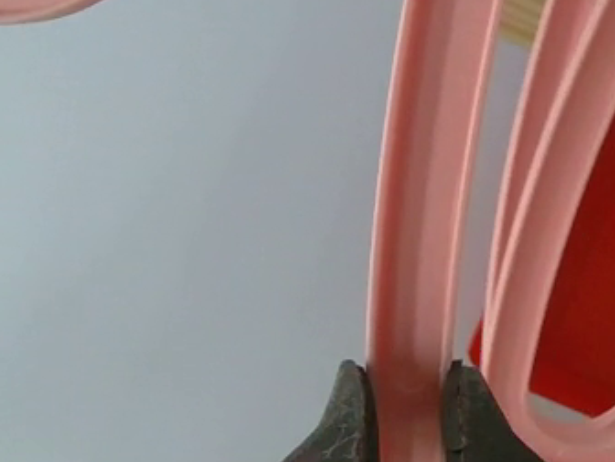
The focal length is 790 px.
The point at (431, 90) appears at a camera distance of 122 mm.
Judging by eye, the point at (436, 325) is 128 mm from the camera.
Relative to the camera, the point at (553, 378) sits at a depth of 774 mm.
The point at (436, 325) and the point at (55, 246) sit about 744 mm from each other.
Of the point at (55, 246) and the point at (429, 446), the one in front from the camera's view is the point at (429, 446).
Relative to the camera, the point at (103, 389) sits at a depth of 839 mm.
The point at (284, 153) has a depth from the camera of 813 mm.
